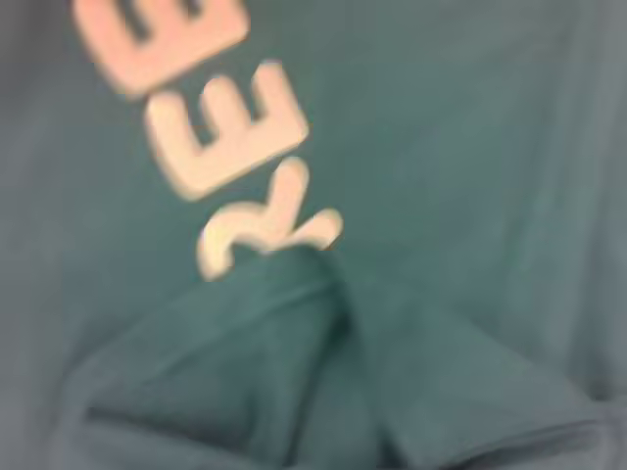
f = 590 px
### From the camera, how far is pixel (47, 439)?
17.1 cm or so.

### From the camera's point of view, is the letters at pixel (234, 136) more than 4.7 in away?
yep

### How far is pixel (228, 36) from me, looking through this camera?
It's 21.3 cm away.

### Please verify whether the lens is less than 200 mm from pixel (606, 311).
nope

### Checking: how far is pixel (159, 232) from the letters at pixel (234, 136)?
About 4.3 cm.

